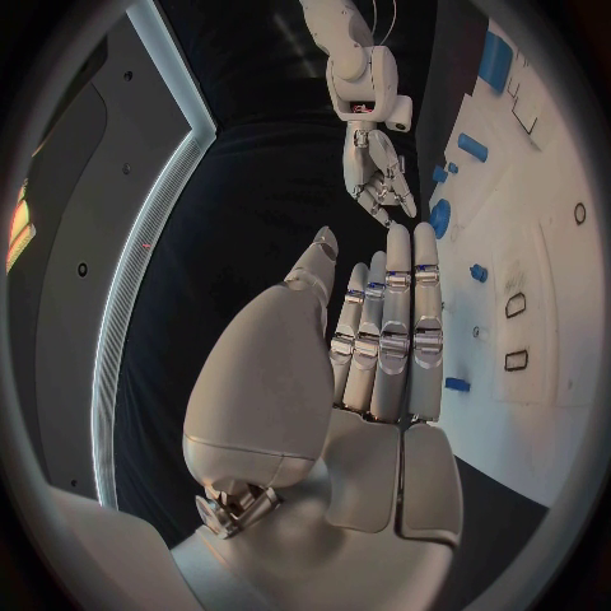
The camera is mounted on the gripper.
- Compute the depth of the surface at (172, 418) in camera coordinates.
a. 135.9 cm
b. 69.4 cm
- b.
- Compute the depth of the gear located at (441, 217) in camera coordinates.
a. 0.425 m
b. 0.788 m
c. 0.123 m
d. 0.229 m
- d.
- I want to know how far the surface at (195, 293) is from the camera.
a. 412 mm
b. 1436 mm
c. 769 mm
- c.
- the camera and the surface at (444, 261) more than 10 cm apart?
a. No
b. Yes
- b.
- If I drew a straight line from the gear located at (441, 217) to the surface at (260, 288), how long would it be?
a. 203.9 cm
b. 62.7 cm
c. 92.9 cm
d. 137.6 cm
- b.
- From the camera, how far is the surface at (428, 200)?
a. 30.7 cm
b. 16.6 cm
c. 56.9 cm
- a.
